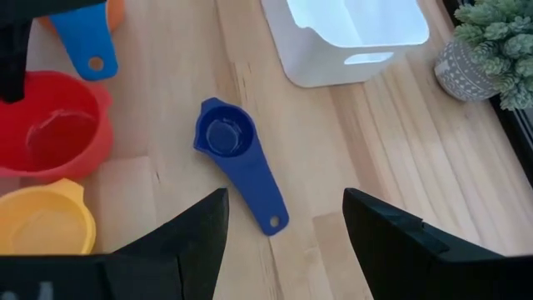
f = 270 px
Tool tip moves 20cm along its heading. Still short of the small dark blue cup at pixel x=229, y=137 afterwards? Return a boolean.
False
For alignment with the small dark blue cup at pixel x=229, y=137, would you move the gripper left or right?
left
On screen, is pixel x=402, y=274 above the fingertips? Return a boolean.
False
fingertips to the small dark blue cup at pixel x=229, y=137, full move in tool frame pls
4.5cm to the left, then 2.3cm down, then 15.2cm forward
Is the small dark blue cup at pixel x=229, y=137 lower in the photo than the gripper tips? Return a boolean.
False
